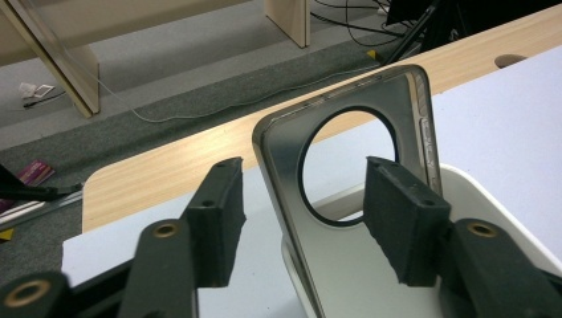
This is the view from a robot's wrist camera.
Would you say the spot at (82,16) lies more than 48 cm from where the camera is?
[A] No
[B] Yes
B

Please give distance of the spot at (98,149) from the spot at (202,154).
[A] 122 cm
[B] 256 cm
A

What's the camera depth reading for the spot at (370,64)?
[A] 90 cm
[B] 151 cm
B

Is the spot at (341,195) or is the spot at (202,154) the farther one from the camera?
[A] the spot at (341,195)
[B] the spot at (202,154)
B

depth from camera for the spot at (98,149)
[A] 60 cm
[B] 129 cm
B

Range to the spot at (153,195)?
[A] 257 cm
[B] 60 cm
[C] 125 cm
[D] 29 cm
D

